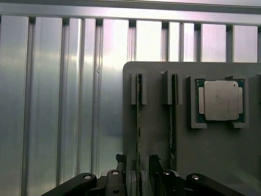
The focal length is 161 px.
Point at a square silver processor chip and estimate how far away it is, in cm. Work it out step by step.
Pixel: (220, 100)
Edge pixels: (220, 80), (222, 120)
Size in the image = √((222 - 220)² + (120 - 80)²) = 40 px
True size ≈ 4.3 cm
Depth = focal length × true size / size in the image = 161 × 4.3 / 40 = 17.3 cm
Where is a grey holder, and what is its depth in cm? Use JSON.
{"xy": [154, 135], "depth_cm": 18.1}
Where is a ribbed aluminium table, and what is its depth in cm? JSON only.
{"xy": [61, 101], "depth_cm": 18.8}
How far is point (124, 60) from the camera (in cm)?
19.0
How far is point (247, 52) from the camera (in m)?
0.195
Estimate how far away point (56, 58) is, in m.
0.188
